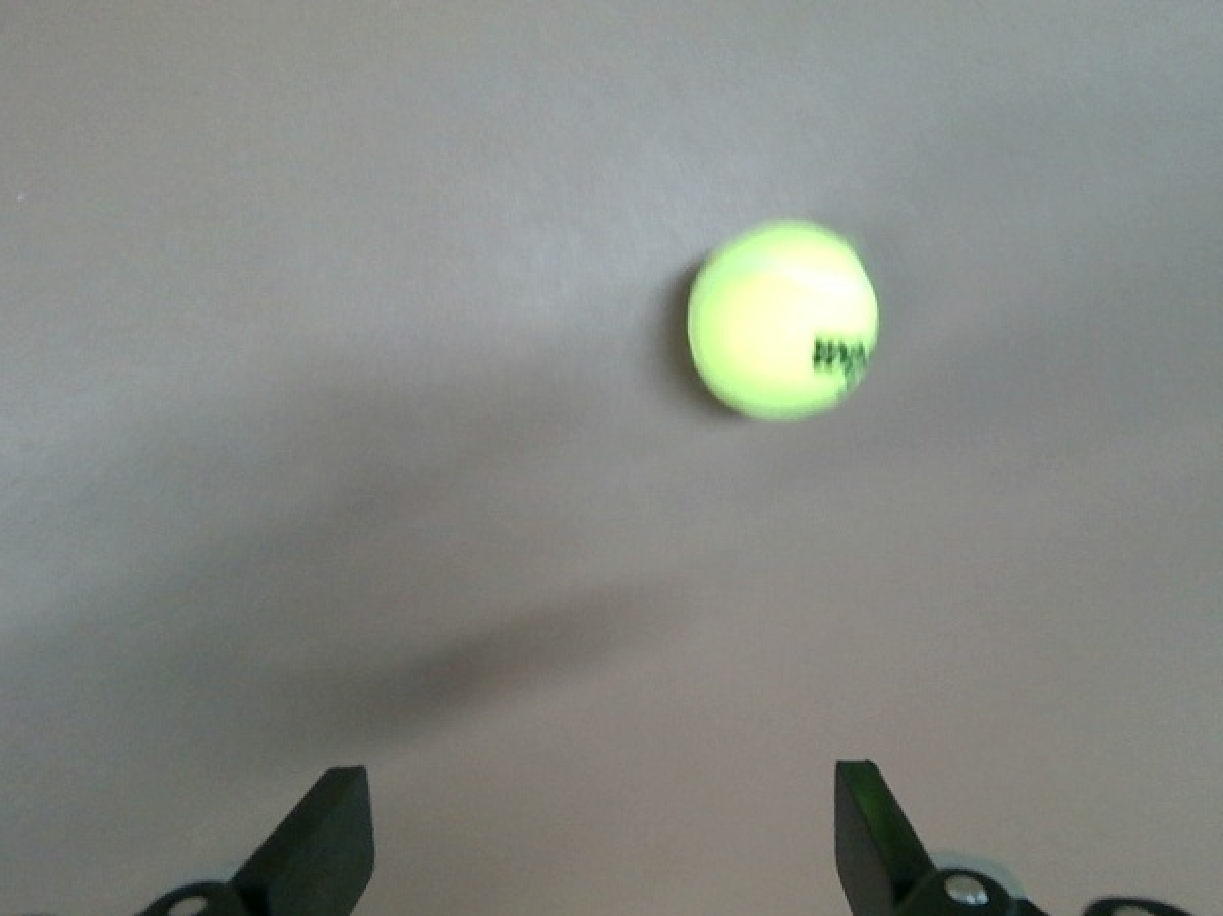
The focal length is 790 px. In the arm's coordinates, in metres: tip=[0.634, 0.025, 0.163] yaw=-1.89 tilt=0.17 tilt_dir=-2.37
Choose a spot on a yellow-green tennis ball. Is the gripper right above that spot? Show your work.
Yellow-green tennis ball: at (784, 304)
Going straight down, the gripper lands at: (566, 563)
Offset right in the image ≈ 0.070 m
Offset up in the image ≈ 0.100 m
Image right, in the arm's axes = (cos(yaw), sin(yaw)) = (cos(-1.89), sin(-1.89)) = (-0.314, -0.949)
Image up, in the arm's axes = (-sin(yaw), cos(yaw)) = (0.949, -0.314)
Move = offset right × image right + offset up × image up = 0.070 × (-0.314, -0.949) + 0.100 × (0.949, -0.314) = (0.073, -0.098) m
Goal = tip + move = (0.634, 0.025) + (0.073, -0.098) = (0.707, -0.073) m
Distance to move = √(0.073² + (-0.098)²) = 0.122 m
Lined up (within 0.02 m)? 0.122 ≥ 0.02, so no
